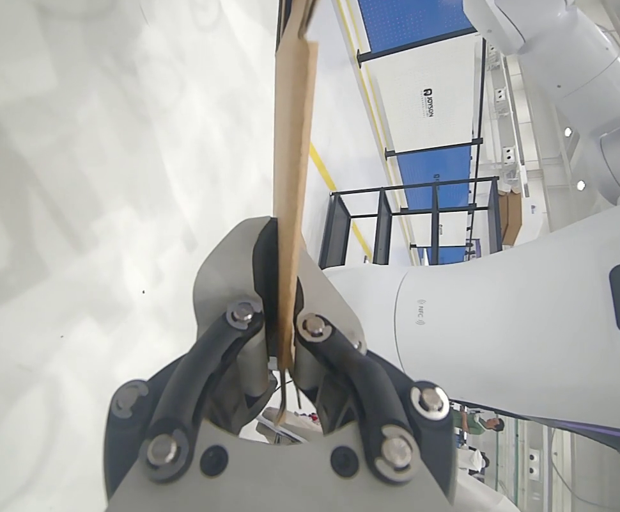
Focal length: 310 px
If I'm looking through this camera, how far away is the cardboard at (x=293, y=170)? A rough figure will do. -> roughly 8 cm
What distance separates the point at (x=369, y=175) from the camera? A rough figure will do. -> roughly 333 cm
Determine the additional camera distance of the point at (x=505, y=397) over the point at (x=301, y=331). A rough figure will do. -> roughly 32 cm
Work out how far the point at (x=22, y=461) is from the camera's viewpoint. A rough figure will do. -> roughly 16 cm
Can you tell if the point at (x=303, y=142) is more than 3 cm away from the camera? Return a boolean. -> true
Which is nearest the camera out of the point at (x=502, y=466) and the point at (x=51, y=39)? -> the point at (x=51, y=39)
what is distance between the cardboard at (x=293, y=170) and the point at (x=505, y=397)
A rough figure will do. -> roughly 46 cm
